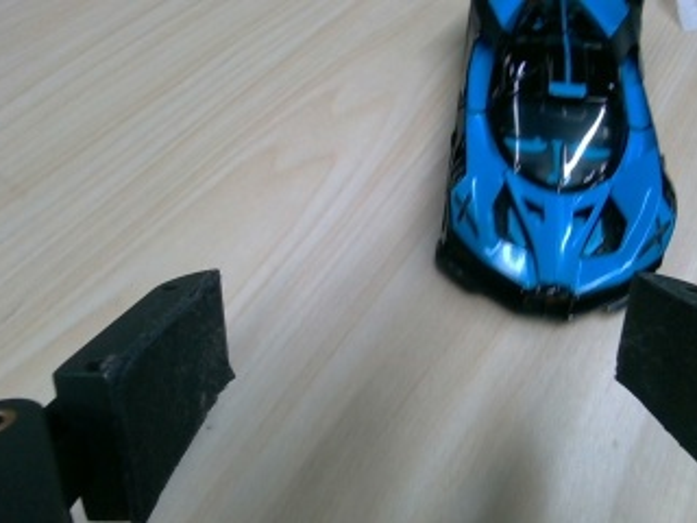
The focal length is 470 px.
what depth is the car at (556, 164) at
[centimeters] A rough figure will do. 14 centimeters, roughly.
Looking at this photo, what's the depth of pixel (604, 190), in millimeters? Estimated at 136 millimeters.
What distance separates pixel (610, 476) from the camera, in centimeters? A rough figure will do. About 12 centimeters.
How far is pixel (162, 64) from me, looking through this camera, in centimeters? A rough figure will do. Its depth is about 22 centimeters.
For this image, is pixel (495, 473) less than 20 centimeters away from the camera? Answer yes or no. Yes.
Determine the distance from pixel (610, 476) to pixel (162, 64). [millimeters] Best guess: 232 millimeters.
